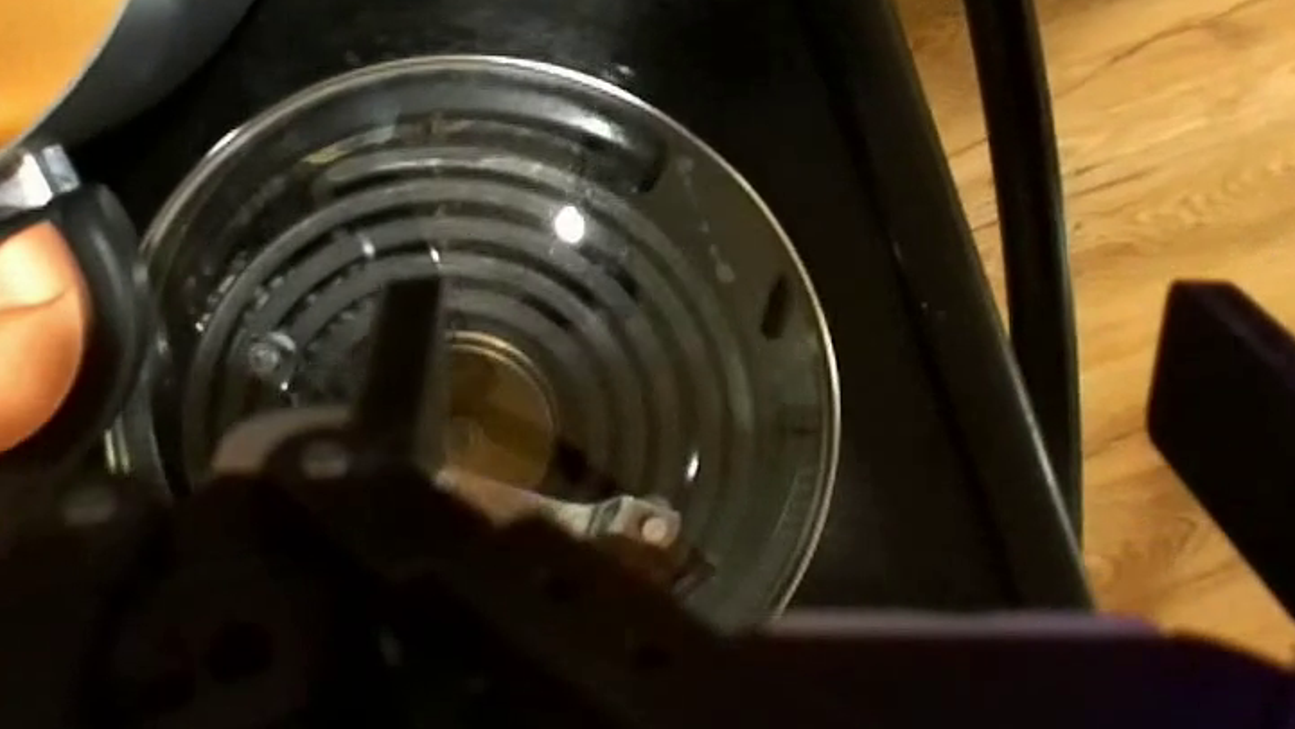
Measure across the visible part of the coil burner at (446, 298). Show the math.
Actual span: about 22.6 cm
Edge pixels: (154, 226), (836, 394)
Apparent span = sqrt((836 - 154)^2 + (394 - 226)^2) = 702 px
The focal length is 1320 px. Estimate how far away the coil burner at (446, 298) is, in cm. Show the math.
Distance = focal length * actual span / apparent span = 1320 * 22.6 / 702 = 42.5 cm
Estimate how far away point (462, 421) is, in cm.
43.1
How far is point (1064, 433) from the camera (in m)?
0.464
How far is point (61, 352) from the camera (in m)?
0.288
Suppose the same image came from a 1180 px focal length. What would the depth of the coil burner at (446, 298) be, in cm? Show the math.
Distance = focal length * actual span / apparent span = 1180 * 22.6 / 702 = 38.0 cm
